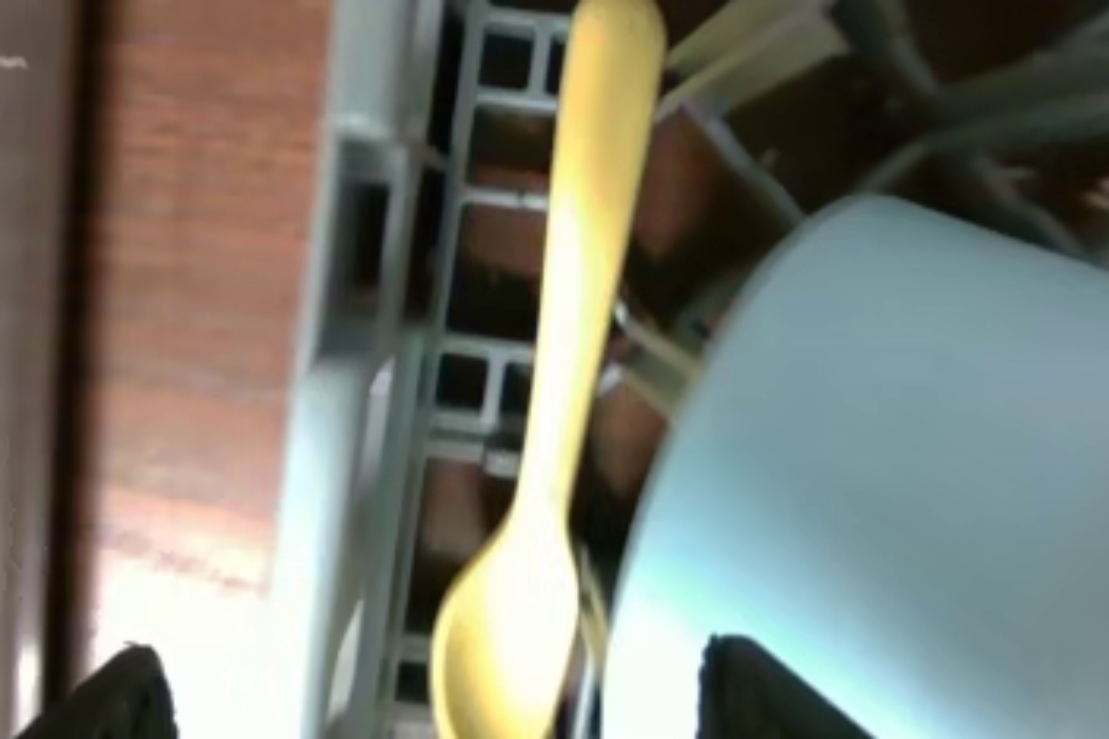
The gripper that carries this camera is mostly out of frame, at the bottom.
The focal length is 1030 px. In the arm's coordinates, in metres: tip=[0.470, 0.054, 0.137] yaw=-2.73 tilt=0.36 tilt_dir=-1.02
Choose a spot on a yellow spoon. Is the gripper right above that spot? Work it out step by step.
Yellow spoon: at (507, 617)
Where the gripper would land: (451, 471)
Offset right in the image ≈ 0.012 m
Offset up in the image ≈ -0.025 m
Image right, in the arm's axes = (cos(yaw), sin(yaw)) = (cos(-2.73), sin(-2.73)) = (-0.916, -0.400)
Image up, in the arm's axes = (-sin(yaw), cos(yaw)) = (0.400, -0.916)
Move = offset right × image right + offset up × image up = 0.012 × (-0.916, -0.400) + (-0.025) × (0.400, -0.916) = (-0.021, 0.018) m
Target = tip + move = (0.470, 0.054) + (-0.021, 0.018) = (0.449, 0.072) m
Length of the move = √((-0.021)² + 0.018²) = 0.028 m
Lined up (within 0.02 m)? 0.028 ≥ 0.02, so no
